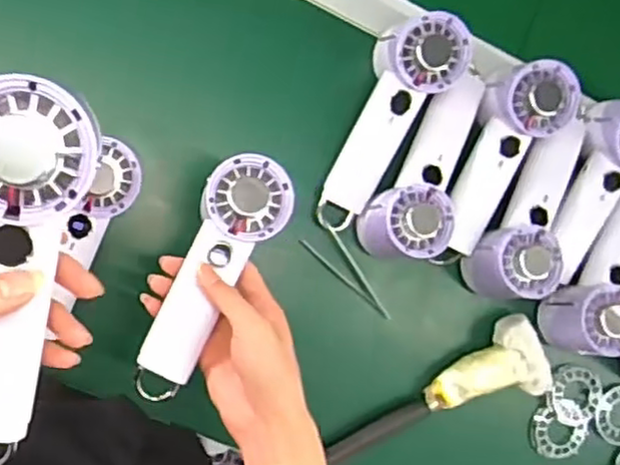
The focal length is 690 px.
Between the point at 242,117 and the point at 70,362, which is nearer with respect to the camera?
the point at 70,362

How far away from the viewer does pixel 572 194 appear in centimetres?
70.5

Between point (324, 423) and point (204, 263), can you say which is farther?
point (324, 423)

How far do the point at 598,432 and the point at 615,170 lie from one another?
0.897 ft

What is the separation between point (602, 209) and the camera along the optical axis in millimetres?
705

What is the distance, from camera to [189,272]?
518 mm

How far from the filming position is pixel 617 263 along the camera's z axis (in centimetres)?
71.1

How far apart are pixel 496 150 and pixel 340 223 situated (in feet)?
0.497

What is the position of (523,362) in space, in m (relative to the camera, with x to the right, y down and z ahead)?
(0.197, 0.125, 0.692)

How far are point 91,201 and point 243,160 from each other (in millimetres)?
131

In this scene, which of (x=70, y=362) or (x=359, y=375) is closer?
(x=70, y=362)

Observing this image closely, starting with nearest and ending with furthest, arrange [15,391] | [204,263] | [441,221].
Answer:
1. [15,391]
2. [204,263]
3. [441,221]

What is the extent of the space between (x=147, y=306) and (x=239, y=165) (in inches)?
5.02

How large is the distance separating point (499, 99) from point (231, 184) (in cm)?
27.7

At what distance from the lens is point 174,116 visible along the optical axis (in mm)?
683

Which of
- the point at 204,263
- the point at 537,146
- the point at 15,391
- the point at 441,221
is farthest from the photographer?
the point at 537,146

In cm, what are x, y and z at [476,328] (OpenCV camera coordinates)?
(16.0, 9.6, 71.7)

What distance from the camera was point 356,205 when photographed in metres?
0.646

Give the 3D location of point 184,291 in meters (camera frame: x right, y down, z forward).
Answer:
(-0.096, 0.045, 0.515)

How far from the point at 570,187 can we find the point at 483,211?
95 millimetres

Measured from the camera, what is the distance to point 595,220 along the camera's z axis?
707 mm

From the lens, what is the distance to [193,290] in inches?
20.24

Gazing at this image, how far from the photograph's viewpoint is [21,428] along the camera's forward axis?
328 millimetres
